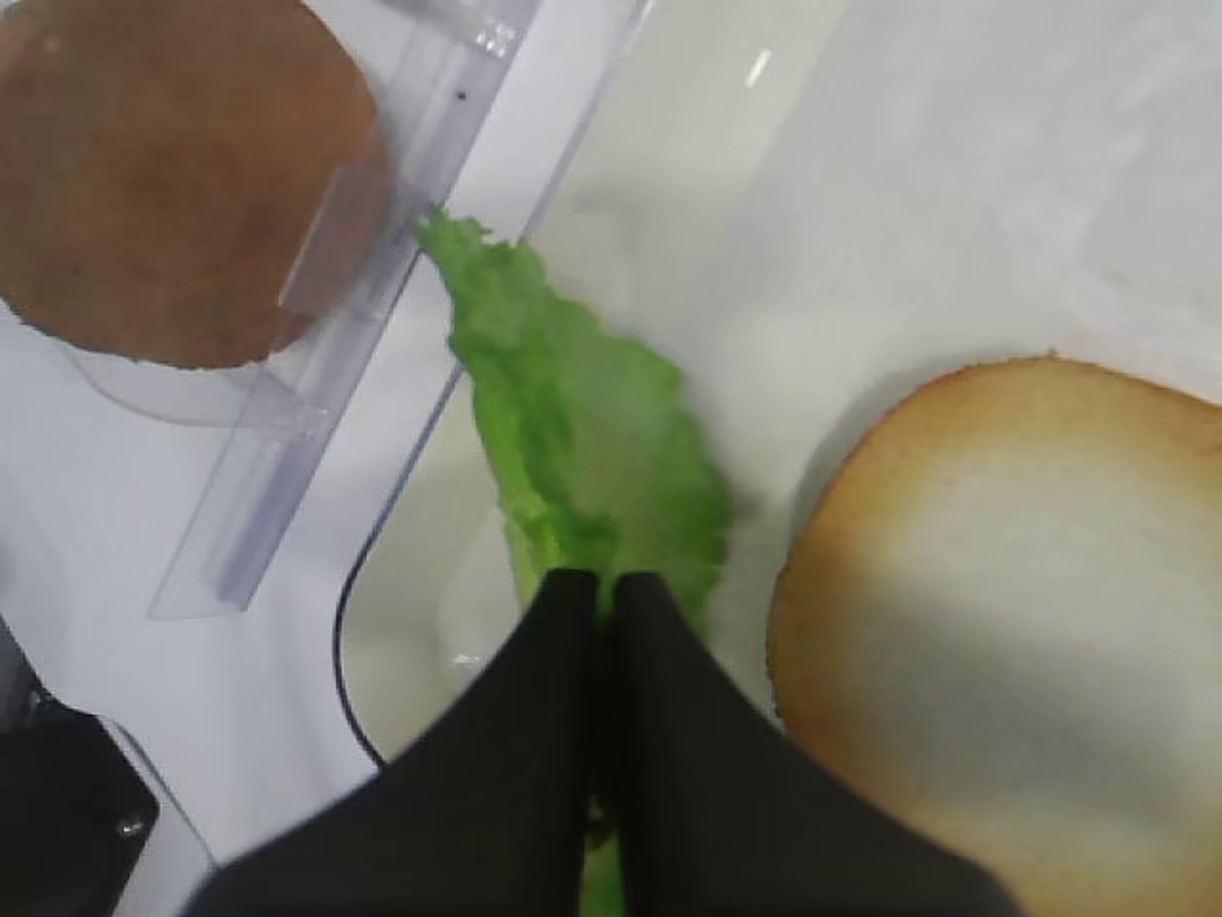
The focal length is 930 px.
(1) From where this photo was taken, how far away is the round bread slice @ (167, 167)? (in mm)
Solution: 204
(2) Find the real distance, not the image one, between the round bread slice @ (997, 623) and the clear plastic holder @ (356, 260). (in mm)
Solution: 178
